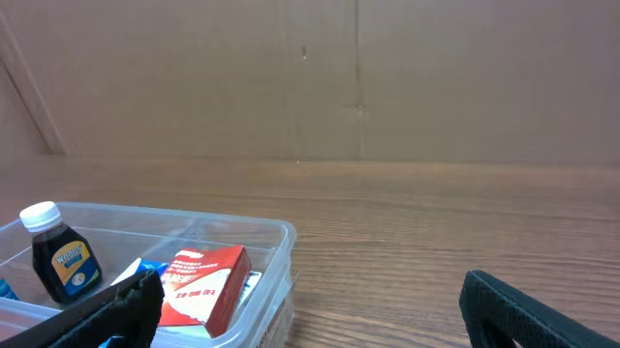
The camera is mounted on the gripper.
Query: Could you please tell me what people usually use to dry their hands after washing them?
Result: A towel
Query: camera to the spot at x=276, y=201 distance pls
(in cm) Reply in plain English.
Result: Roughly 53.0 cm.
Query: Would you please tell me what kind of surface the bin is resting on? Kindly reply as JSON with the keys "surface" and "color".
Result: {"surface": "wood-grain tabletop", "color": "brown"}
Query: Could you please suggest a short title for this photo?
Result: Grocery items in a plastic bin
Query: distance the spot at x=73, y=281 and the point at x=61, y=260
(in cm) Reply in plain English.
Result: Best guess: 2.9 cm.
Query: Quick one: depth of the container at x=279, y=253? (in cm) Reply in plain English.
Result: 24.9 cm from the camera.
Query: how far away is the red box at x=201, y=283 from the camera in this shot
(in cm) Reply in plain English.
Result: 26.1 cm or so.
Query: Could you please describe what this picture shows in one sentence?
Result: A clear plastic bin holding a dark bottle with a white cap, a red and white box and a few other items sits on a brown wood-grain surface, with two dark gripper fingers at the edges of the view.
